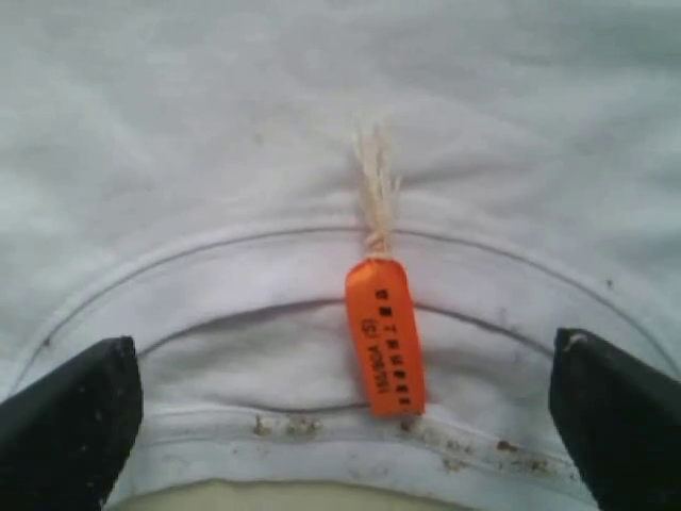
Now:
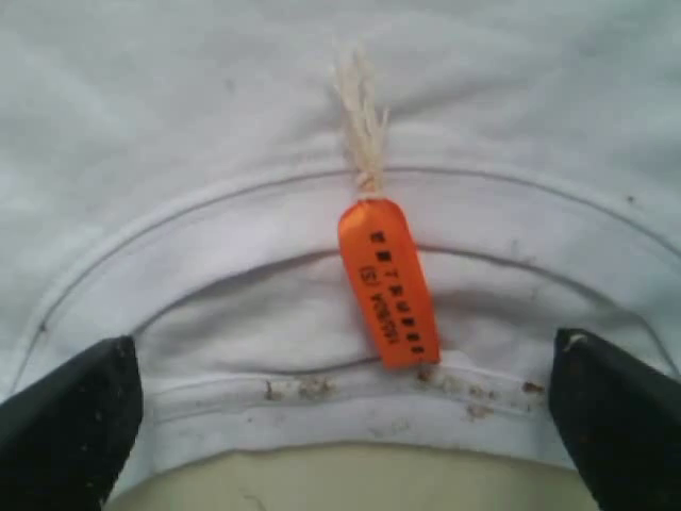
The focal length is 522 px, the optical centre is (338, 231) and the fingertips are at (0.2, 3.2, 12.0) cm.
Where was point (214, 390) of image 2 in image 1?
[205, 419]
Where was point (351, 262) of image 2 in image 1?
[354, 314]
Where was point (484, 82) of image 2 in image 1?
[491, 164]
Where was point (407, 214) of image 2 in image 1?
[408, 274]
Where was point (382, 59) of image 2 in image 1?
[400, 133]
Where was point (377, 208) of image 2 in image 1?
[384, 267]
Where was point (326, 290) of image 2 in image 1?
[323, 336]
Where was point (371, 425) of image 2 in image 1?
[352, 467]
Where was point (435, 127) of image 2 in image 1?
[442, 198]
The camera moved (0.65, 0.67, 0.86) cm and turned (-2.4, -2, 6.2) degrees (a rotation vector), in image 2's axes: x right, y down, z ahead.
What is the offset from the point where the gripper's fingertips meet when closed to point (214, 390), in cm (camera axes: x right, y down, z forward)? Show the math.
Same point in image 1: (205, 419)
Lens distortion: small
Corrected for the turn = (205, 419) rotated by (2.4, 2, -6.2) degrees = (245, 405)
Parallax in x = 245 − 214 = 31 px
Pixels from centre = 245 − 338 = -93 px
Depth = (focal length × move right − pixels from centre × move ahead) / parallax = (522 × 0.65 − (-93) × 0.86) / 31 = (339.3 − (-79.98)) / 31 = 419.28 / 31 = 13.5 cm
Right of the camera = (x − centre x) × depth / focal length = (214 − 338) × 13.5 / 522 = -3.2 cm
Down from the camera = (y − centre y) × depth / focal length = (390 − 231) × 13.5 / 522 = 4.1 cm
Offset = (right, down, depth) − fingertips = (-3.2, 4.1, 13.5) − (0.2, 3.2, 12.0) = (-3.4, 0.9, 1.5) cm
Between the fingers? maybe
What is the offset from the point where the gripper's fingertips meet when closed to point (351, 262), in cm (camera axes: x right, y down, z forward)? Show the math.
Same point in image 1: (354, 314)
Lens distortion: small
Corrected for the turn = (354, 314) rotated by (2.4, 2, -6.2) degrees = (380, 289)
Parallax in x = 380 − 351 = 29 px
Pixels from centre = 380 − 338 = 42 px
Depth = (focal length × move right − pixels from centre × move ahead) / parallax = (522 × 0.65 − 42 × 0.86) / 29 = (339.3 − 36.12) / 29 = 303.18 / 29 = 10.5 cm
Right of the camera = (x − centre x) × depth / focal length = (351 − 338) × 10.5 / 522 = 0.3 cm
Down from the camera = (y − centre y) × depth / focal length = (262 − 231) × 10.5 / 522 = 0.6 cm
Offset = (right, down, depth) − fingertips = (0.3, 0.6, 10.5) − (0.2, 3.2, 12.0) = (0.1, -2.6, -1.5) cm
Between the fingers? no
